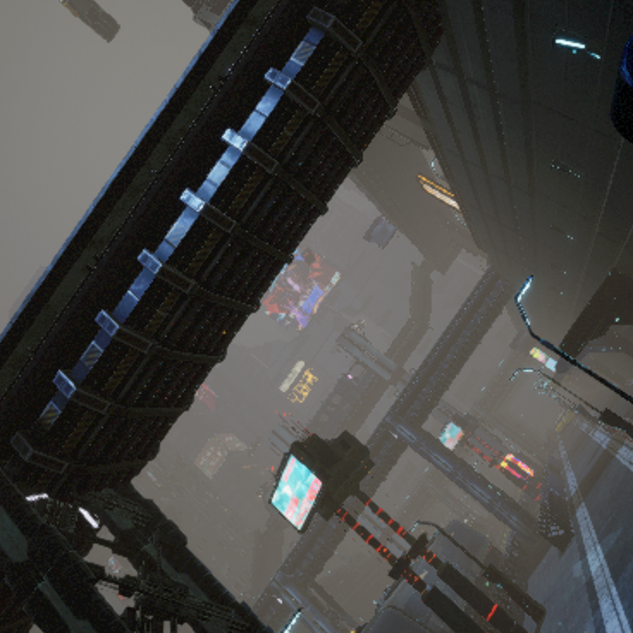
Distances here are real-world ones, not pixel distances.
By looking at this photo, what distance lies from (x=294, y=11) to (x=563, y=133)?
7.08 metres

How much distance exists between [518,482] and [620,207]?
33238 mm

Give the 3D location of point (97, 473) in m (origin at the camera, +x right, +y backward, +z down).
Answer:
(-4.15, -11.33, 2.96)

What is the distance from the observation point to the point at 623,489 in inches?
841

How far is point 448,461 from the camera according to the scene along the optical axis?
36435mm

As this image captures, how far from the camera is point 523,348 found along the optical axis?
58.5m

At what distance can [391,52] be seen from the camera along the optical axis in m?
10.3

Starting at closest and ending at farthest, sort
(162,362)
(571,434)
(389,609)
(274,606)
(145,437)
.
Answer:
1. (162,362)
2. (145,437)
3. (389,609)
4. (274,606)
5. (571,434)

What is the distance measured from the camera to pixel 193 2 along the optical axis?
2566cm

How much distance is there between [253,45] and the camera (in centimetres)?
981

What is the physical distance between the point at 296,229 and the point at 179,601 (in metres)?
7.39

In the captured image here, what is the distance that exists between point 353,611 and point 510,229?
59.4 m

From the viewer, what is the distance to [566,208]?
17182 mm

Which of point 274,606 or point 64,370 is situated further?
point 274,606

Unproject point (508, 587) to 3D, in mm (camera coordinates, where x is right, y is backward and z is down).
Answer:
(7421, -21283, 10282)

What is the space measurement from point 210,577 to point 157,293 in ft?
19.3

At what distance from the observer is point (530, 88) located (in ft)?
38.1

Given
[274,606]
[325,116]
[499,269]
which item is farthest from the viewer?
[274,606]

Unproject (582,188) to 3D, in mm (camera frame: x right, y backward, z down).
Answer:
(7604, -14822, -3693)

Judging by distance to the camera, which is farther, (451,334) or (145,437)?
(451,334)

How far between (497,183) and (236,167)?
11.9 m

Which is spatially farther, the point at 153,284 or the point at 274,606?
the point at 274,606

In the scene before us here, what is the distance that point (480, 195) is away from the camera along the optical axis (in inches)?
852
